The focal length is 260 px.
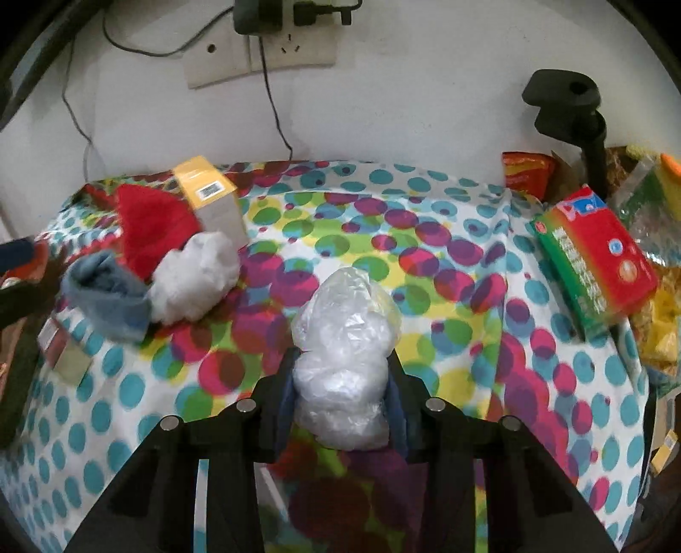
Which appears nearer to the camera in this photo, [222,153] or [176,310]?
[176,310]

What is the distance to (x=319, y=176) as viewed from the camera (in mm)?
242

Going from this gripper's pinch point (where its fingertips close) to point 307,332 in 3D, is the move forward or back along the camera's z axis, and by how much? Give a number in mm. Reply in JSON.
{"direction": "back", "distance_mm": 21}

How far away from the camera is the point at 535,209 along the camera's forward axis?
22.1cm

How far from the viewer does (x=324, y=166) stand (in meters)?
0.257

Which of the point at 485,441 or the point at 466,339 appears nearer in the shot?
the point at 485,441

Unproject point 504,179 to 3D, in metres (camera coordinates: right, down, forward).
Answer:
(0.194, -0.129, 0.246)

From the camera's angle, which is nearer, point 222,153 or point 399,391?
point 399,391

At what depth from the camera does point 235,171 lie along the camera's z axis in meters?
0.266

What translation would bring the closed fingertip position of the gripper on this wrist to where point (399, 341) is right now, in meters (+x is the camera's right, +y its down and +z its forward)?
(0.031, -0.009, 0.005)

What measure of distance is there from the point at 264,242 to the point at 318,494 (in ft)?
0.549

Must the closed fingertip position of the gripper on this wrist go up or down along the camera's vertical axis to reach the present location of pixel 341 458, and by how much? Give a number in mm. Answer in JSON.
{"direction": "down", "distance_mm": 38}

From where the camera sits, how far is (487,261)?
0.157 metres

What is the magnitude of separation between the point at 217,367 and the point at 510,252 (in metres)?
0.222

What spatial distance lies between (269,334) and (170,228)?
0.124 meters

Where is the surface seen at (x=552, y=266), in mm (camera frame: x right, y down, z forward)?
(179, -19, 167)

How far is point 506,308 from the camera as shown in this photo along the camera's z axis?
0.477 ft

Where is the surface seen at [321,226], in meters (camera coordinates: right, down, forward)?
(-0.014, -0.048, 0.198)

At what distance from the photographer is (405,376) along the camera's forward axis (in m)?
0.093

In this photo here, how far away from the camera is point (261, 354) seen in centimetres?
13.3

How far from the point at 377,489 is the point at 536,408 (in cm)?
9.5

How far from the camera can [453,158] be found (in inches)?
9.54

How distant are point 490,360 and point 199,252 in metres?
0.168

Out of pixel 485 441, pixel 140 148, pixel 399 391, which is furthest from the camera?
pixel 140 148

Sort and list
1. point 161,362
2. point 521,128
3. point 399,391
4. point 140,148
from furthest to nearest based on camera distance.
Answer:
point 140,148, point 521,128, point 161,362, point 399,391

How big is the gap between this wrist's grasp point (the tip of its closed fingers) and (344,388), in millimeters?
43

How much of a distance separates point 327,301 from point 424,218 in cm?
13.5
